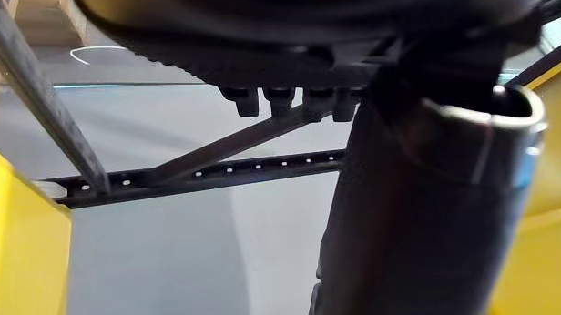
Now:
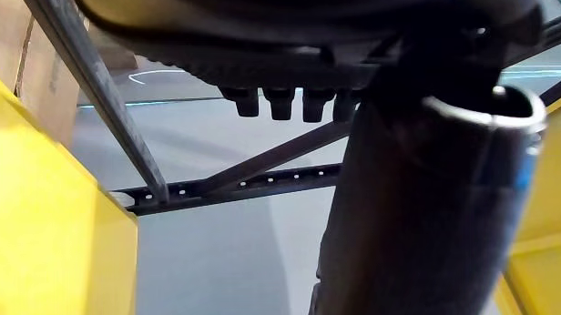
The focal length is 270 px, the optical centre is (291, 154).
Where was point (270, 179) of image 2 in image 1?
[229, 169]
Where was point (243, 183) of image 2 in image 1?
[199, 173]
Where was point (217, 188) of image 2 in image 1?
[167, 179]
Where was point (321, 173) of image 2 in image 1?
[284, 163]
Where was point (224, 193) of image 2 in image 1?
[176, 184]
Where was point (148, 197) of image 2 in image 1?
[85, 187]
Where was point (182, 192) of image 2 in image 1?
[126, 182]
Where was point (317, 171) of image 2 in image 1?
[280, 161]
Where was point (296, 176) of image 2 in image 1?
[258, 166]
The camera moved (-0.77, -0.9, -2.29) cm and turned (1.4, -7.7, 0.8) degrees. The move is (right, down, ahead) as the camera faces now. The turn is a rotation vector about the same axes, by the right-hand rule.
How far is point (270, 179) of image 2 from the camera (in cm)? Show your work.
In image 1: (229, 169)
Lens distortion: small
Without the rotation = (229, 169) rotated by (-1.4, 7.7, -0.8) degrees = (266, 176)
Parallax in x = 266 - 270 = -4 px, too small to triangulate
Estimated depth ~ 59.5 cm
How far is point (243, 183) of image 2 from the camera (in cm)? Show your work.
In image 1: (199, 173)
Lens distortion: small
Without the rotation = (199, 173) rotated by (-1.4, 7.7, -0.8) degrees = (238, 180)
Parallax in x = 238 - 243 = -5 px, too small to triangulate
Estimated depth ~ 57.9 cm
